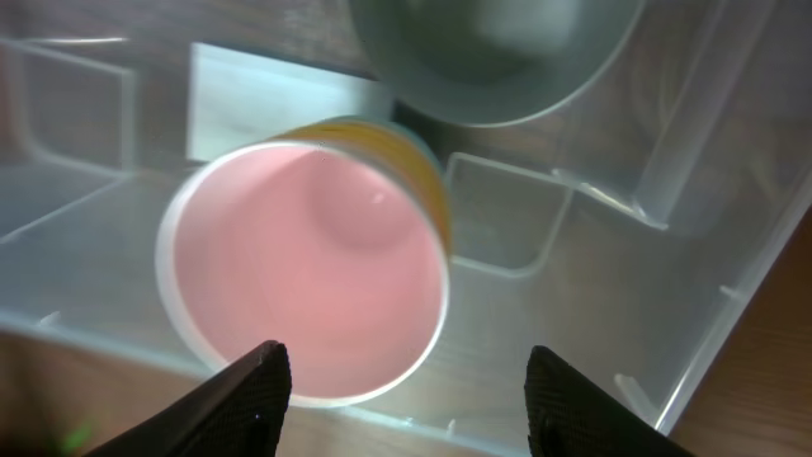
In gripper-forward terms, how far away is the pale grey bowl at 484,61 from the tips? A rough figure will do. 16 centimeters
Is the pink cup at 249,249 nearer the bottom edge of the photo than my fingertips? No
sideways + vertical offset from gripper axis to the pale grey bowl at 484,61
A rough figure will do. Right: 4 centimeters; up: 6 centimeters
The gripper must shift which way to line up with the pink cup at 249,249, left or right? Left
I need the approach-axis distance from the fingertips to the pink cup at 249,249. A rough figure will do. 5 centimeters
